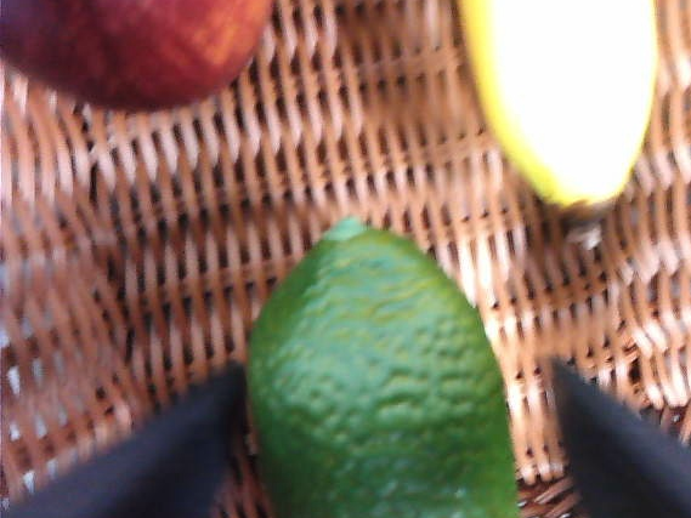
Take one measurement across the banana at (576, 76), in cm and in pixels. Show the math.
Actual size ≈ 3.9 cm
Edge pixels: (474, 80), (655, 74)
Size in pixels = √((655 − 474)² + (80 − 74)²) = 181 px
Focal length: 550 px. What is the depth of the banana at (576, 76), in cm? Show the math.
Distance from the camera = focal length × actual size ÷ size in pixels = 550 × 3.9 ÷ 181 = 11.9 cm
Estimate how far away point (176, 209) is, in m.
0.142
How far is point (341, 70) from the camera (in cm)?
14.5
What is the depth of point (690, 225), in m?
0.137
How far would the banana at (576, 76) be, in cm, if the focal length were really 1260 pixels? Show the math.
Distance from the camera = focal length × actual size ÷ size in pixels = 1260 × 3.9 ÷ 181 = 27.1 cm
